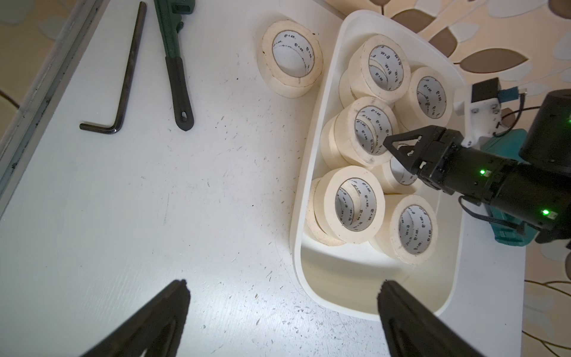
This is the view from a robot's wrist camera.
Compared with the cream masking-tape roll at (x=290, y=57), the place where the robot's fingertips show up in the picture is lower.
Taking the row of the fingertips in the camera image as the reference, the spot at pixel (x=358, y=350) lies below it.
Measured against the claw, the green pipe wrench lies left.
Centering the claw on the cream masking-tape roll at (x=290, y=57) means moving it 0.012 metres to the right and 0.107 metres up.
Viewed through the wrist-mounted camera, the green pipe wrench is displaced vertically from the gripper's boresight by 0.156 metres up.
